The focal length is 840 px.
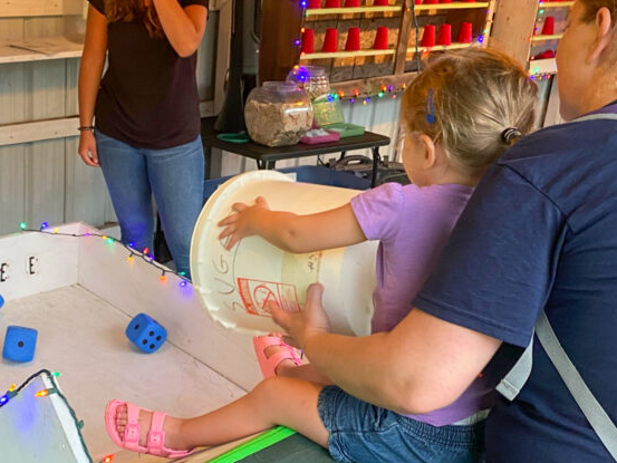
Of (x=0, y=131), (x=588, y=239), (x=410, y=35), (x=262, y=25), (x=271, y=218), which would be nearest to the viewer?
(x=588, y=239)

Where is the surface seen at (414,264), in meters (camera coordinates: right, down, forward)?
(0.15, 0.05, 1.26)

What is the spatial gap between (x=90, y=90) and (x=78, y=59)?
876 mm

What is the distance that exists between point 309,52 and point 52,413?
313 centimetres

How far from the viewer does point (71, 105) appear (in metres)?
3.52

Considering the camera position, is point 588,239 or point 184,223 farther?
point 184,223

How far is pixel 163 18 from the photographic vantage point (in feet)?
7.86

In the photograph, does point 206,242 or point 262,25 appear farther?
point 262,25

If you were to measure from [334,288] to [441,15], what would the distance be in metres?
4.10

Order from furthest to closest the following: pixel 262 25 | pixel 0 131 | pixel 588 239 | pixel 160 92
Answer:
pixel 262 25
pixel 0 131
pixel 160 92
pixel 588 239

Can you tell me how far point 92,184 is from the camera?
12.2 feet

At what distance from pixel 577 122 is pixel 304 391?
2.30 ft

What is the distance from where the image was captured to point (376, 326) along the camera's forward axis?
1.32m

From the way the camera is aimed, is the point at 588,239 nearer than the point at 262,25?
Yes

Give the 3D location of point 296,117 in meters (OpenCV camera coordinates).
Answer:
(-0.06, -0.48, 3.61)

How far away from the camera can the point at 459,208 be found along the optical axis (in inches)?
48.8

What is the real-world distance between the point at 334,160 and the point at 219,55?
0.82 m

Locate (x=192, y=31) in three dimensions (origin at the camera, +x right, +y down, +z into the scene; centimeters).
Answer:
(-34, -58, 244)

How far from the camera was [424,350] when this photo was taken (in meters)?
0.89

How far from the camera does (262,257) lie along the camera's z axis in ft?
4.54

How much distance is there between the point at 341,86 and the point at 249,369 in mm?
2433

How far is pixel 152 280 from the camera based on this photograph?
268 cm

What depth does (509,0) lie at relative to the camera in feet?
17.3
